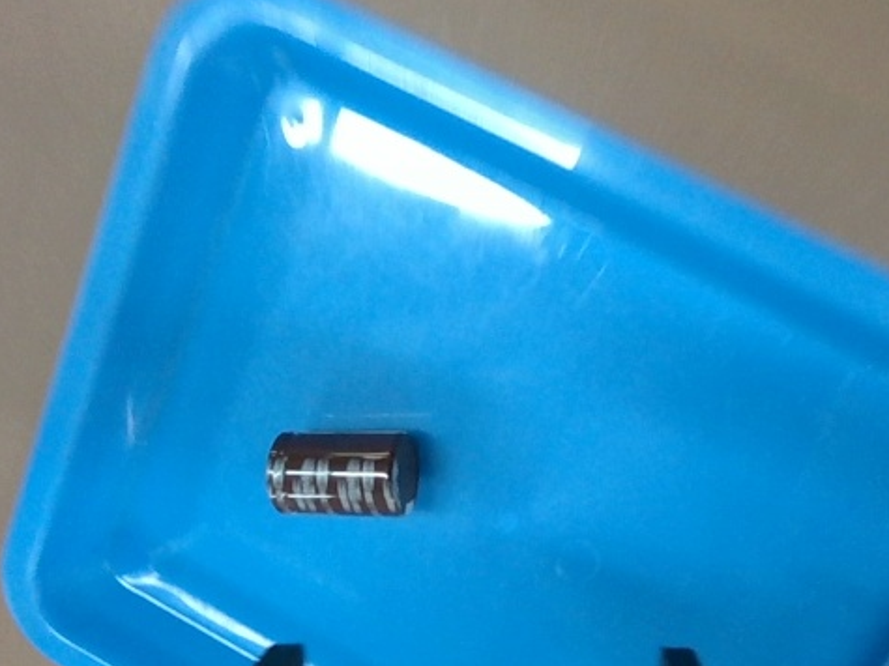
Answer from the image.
- would the capacitor be more than 10 millimeters across
Reply YES or NO.
- YES
- Give me a length estimate for the capacitor. (in mm)
- About 51 millimeters, I think.
- distance from camera to the capacitor (mm)?
- It's 238 millimeters away.
